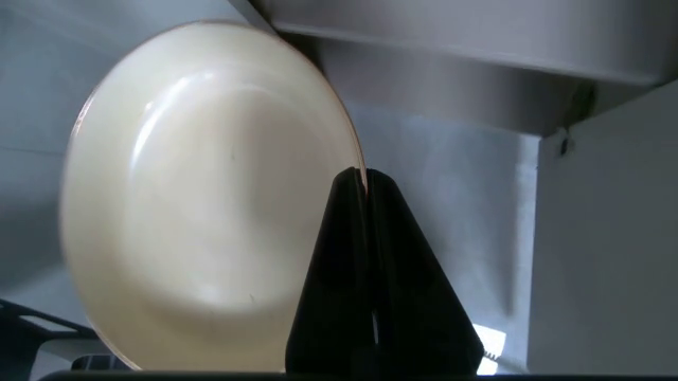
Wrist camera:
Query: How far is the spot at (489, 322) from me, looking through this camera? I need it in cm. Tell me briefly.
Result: The spot at (489, 322) sits about 72.2 cm away.
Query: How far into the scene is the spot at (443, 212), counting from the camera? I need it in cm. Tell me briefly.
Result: The depth is 73.2 cm.
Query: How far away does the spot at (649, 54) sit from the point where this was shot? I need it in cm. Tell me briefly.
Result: Looks like 28.3 cm.
